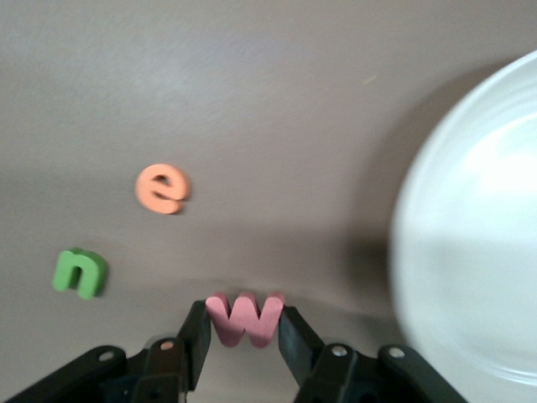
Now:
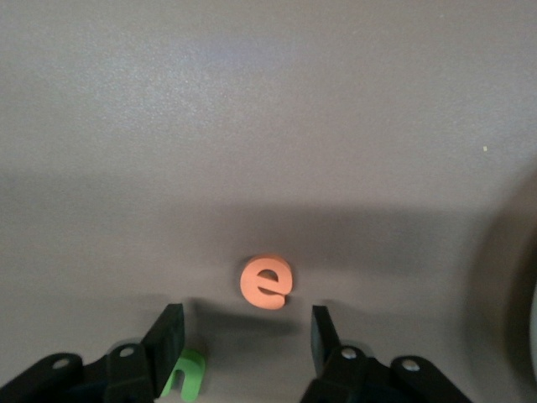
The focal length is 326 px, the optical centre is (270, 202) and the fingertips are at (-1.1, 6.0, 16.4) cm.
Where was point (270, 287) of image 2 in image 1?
[163, 193]
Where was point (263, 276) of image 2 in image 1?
[157, 181]
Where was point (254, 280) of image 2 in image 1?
[148, 184]
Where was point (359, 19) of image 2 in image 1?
out of view
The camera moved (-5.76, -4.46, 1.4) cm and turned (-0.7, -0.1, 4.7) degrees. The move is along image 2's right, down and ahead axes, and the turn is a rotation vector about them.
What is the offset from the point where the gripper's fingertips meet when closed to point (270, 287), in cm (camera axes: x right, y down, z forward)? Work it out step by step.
Same point in image 1: (163, 193)
Lens distortion: small
Without the rotation = (163, 193) rotated by (0.7, 0.1, -4.7) degrees = (163, 198)
Parallax in x = 163 - 270 = -107 px
Pixels from centre = 163 - 270 = -107 px
Depth = (focal length * move right - pixels from centre * move ahead) / parallax = (326 * (-5.76) - (-107) * 1.4) / (-107) = (-1877.76 - (-149.8)) / (-107) = -1727.96 / (-107) = 16.1 cm
Right of the camera = (x - centre x) * depth / focal length = (270 - 270) * 16.1 / 326 = 0.0 cm
Down from the camera = (y - centre y) * depth / focal length = (287 - 202) * 16.1 / 326 = 4.2 cm
Offset = (right, down, depth) - fingertips = (0.0, 4.2, 16.1) - (-1.1, 6.0, 16.4) = (1.1, -1.8, -0.3) cm
Would the fingertips close on that exact spot? maybe
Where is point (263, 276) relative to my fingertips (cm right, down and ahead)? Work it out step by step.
Same point in image 1: (157, 181)
Lens distortion: small
Without the rotation = (157, 181) rotated by (0.7, 0.1, -4.7) degrees = (156, 186)
Parallax in x = 156 - 263 = -107 px
Pixels from centre = 156 - 270 = -114 px
Depth = (focal length * move right - pixels from centre * move ahead) / parallax = (326 * (-5.76) - (-114) * 1.4) / (-107) = (-1877.76 - (-159.6)) / (-107) = -1718.16 / (-107) = 16.1 cm
Right of the camera = (x - centre x) * depth / focal length = (263 - 270) * 16.1 / 326 = -0.3 cm
Down from the camera = (y - centre y) * depth / focal length = (276 - 202) * 16.1 / 326 = 3.7 cm
Offset = (right, down, depth) - fingertips = (-0.3, 3.7, 16.1) - (-1.1, 6.0, 16.4) = (0.8, -2.3, -0.3) cm
Would the fingertips close on that exact spot? no
